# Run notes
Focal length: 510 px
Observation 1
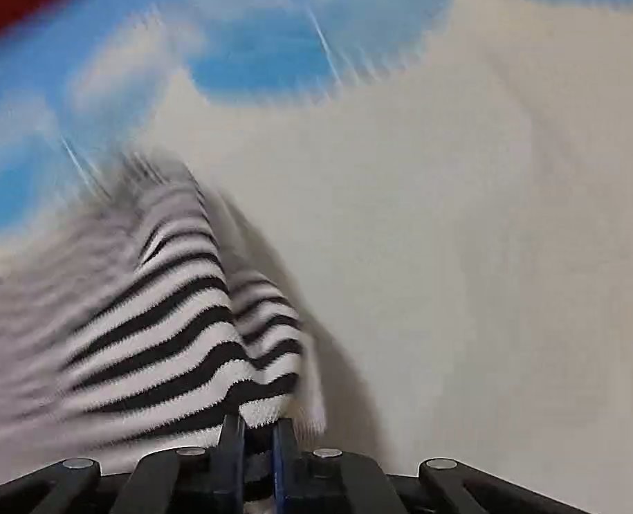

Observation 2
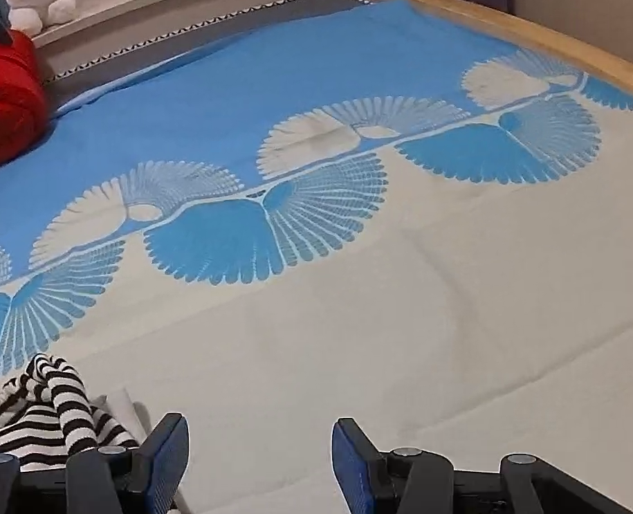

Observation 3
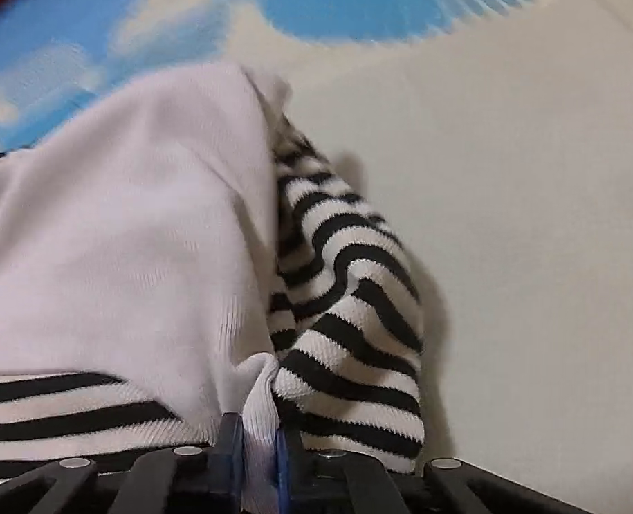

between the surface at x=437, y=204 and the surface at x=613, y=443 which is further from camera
surface at x=437, y=204

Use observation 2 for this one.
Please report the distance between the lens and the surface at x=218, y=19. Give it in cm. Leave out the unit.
135.2

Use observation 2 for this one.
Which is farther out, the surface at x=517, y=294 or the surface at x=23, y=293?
surface at x=23, y=293

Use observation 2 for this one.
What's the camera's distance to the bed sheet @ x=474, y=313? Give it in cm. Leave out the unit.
36.9

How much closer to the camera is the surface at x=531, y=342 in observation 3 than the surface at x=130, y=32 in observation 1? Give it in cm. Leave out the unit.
39.8

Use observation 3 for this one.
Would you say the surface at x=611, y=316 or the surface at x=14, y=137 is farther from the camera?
surface at x=14, y=137

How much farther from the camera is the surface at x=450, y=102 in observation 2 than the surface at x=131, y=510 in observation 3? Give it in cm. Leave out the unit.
59.3

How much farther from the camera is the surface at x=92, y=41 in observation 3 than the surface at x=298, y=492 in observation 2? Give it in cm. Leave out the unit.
21.5

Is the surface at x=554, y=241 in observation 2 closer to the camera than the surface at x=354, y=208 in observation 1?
no

